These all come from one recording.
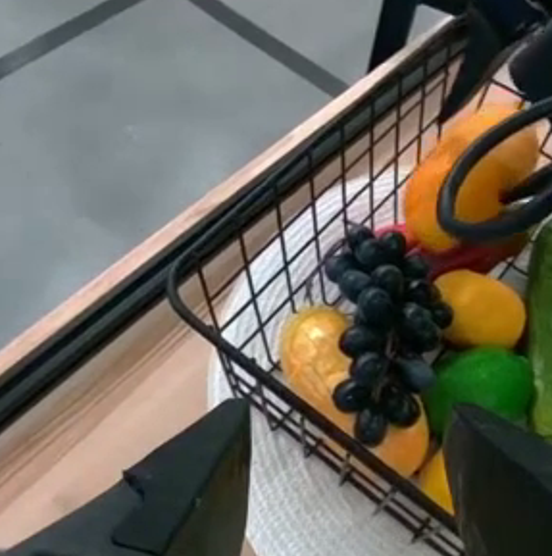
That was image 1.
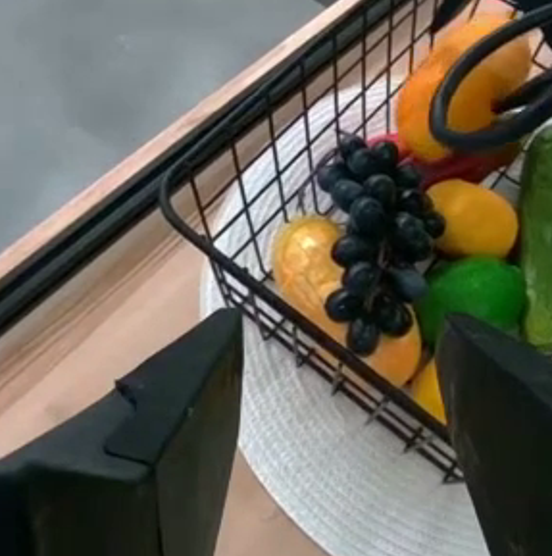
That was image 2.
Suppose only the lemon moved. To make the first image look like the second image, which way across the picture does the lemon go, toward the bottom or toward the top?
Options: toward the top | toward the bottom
toward the top
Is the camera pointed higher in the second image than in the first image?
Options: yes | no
no
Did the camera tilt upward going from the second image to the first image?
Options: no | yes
yes
